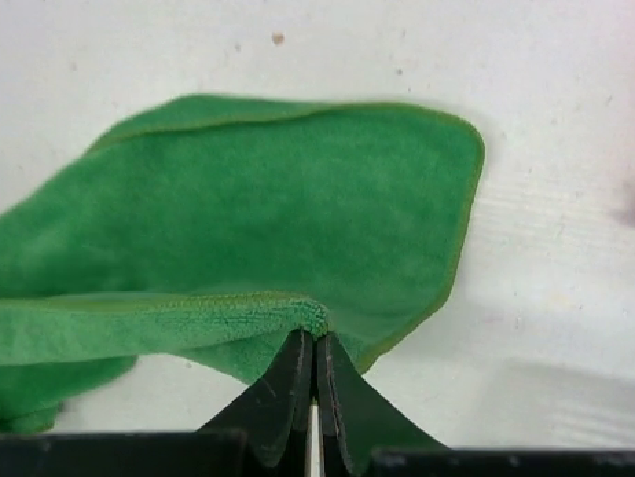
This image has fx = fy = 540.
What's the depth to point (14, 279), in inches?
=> Depth: 13.1 in.
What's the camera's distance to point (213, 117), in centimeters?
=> 31.6 cm.
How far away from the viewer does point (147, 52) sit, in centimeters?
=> Depth: 32.8 cm.
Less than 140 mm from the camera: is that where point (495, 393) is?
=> no
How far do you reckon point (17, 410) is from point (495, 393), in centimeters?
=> Close to 29.9 cm.
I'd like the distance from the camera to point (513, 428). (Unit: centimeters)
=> It's roughly 30.1 cm from the lens.
